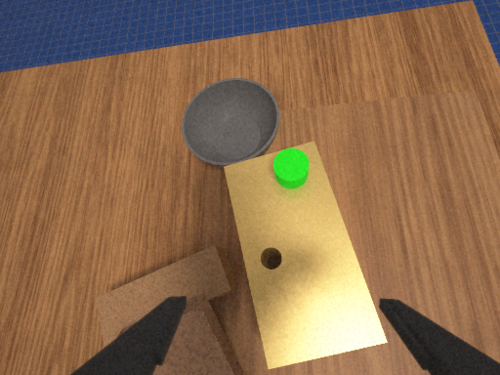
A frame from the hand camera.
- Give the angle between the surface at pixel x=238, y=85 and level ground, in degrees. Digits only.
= 77
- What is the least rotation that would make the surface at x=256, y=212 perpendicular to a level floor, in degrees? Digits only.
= 90
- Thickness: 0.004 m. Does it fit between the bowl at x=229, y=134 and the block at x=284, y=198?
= yes
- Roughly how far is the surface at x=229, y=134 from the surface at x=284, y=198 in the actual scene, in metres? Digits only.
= 0.141
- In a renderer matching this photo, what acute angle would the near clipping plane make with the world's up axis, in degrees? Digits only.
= 69
